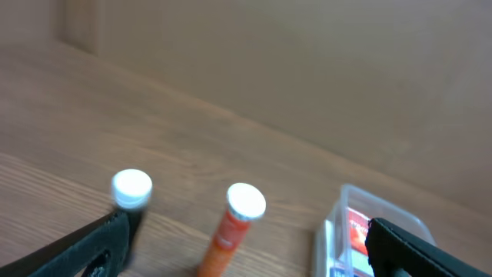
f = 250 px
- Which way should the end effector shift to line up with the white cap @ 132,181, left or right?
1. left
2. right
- 1
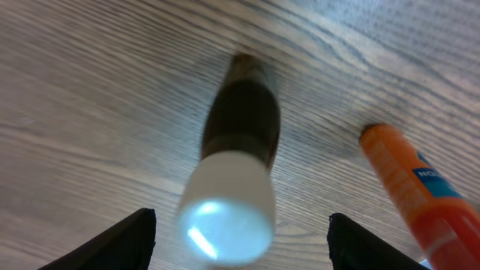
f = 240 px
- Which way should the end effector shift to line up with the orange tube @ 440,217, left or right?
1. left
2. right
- 2
